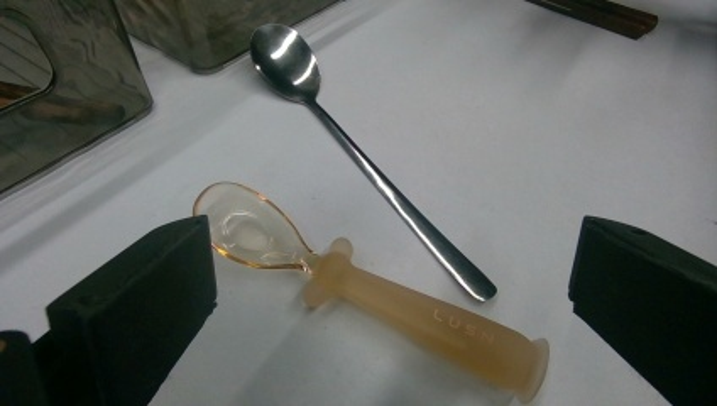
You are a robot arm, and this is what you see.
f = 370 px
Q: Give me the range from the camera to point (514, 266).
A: 15.0 cm
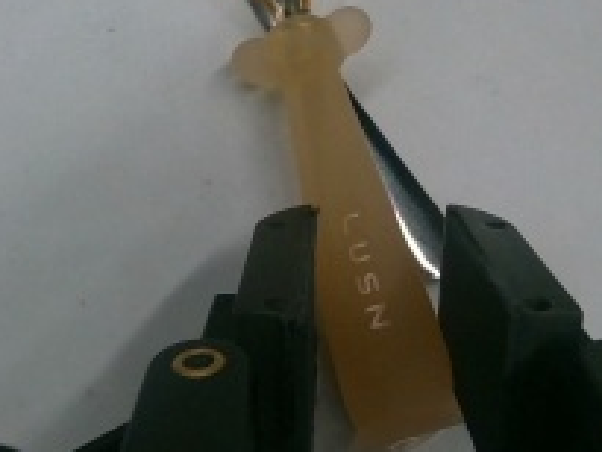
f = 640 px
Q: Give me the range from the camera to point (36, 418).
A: 10.1 cm
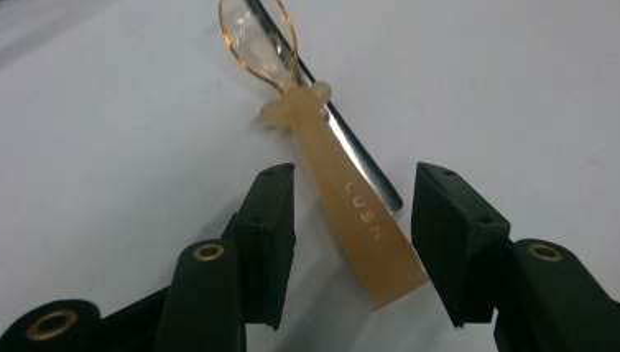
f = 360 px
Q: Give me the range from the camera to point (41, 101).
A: 13.2 cm
